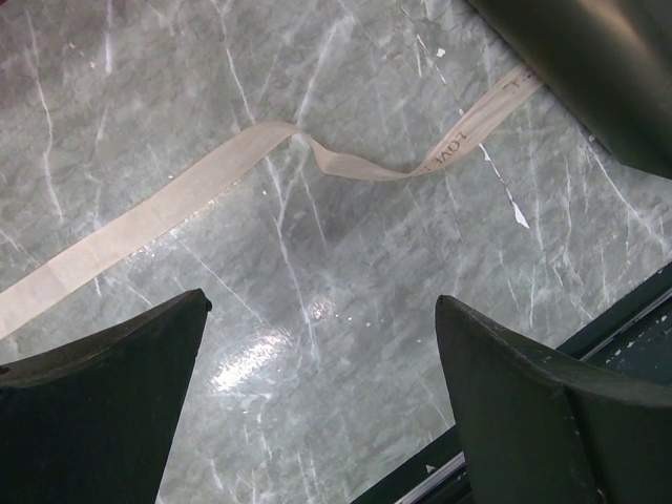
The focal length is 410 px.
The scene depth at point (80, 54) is 10.4 in.
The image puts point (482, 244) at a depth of 12.7 in.
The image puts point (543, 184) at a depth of 12.8 in.
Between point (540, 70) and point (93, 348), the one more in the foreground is point (93, 348).
